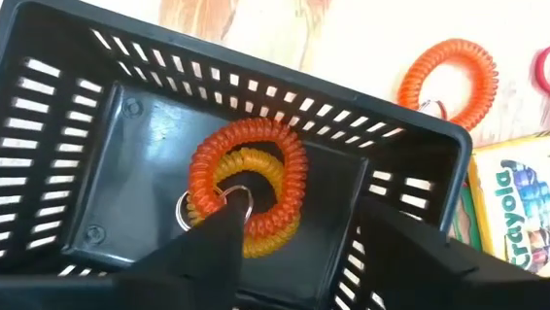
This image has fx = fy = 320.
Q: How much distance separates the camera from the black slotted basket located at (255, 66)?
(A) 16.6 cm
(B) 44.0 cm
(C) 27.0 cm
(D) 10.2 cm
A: (D) 10.2 cm
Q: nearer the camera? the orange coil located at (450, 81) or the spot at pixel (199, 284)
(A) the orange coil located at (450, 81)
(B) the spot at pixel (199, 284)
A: (B) the spot at pixel (199, 284)
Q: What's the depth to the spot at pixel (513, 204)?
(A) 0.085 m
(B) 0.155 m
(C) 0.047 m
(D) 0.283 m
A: (B) 0.155 m
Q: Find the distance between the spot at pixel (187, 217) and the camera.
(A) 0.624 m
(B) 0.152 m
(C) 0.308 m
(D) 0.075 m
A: (B) 0.152 m
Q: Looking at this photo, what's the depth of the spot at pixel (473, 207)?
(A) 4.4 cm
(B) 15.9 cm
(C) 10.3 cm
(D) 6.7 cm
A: (B) 15.9 cm
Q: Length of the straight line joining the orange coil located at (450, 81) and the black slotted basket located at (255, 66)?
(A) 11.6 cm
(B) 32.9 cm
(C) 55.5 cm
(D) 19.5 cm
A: (A) 11.6 cm
